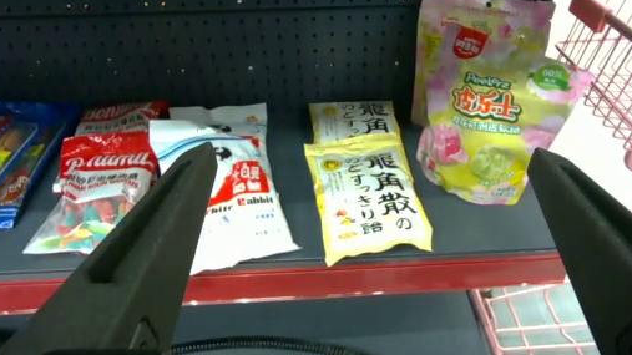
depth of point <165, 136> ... 48.7 cm.
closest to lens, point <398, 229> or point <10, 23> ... Point <398, 229>.
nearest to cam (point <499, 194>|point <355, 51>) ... Point <499, 194>.
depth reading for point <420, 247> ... 44.3 cm.
